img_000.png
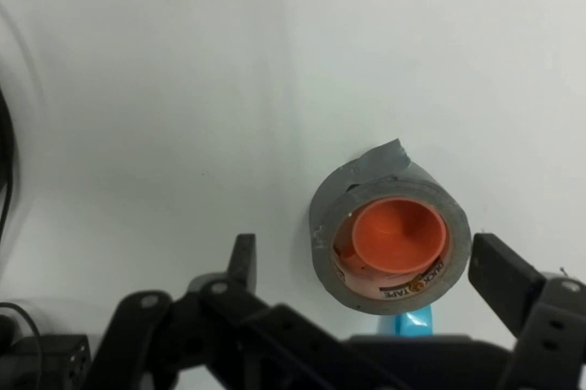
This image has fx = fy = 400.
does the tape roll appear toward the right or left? Right
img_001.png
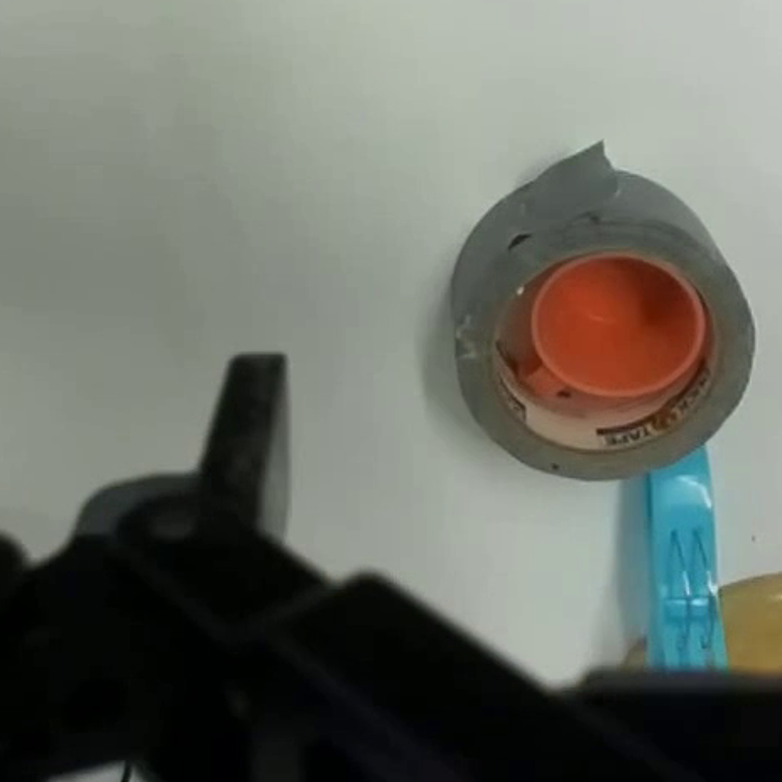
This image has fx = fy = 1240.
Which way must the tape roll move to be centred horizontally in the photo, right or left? Left
